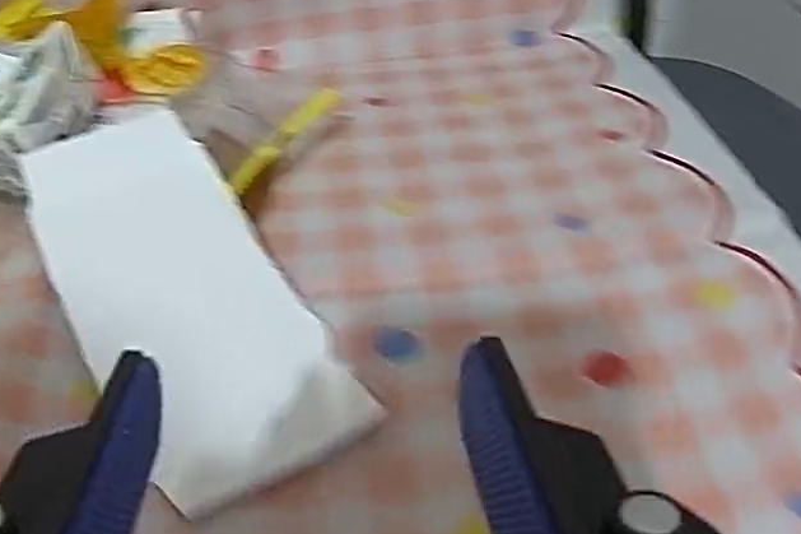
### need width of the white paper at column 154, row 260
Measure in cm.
Somewhere near 7.6 cm.

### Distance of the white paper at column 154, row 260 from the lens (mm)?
That's 284 mm.

